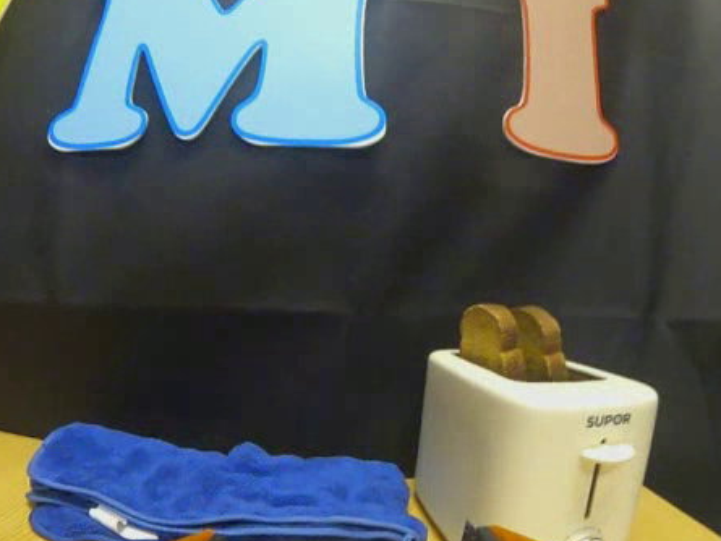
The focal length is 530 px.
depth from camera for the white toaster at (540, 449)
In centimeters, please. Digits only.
28.1
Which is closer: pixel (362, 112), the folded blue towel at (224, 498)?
folded blue towel at (224, 498)
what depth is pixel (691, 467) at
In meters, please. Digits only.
0.480
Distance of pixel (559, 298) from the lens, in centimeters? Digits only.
53.7
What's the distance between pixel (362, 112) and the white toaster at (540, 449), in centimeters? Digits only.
39.5
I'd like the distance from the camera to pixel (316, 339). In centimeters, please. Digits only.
50.1
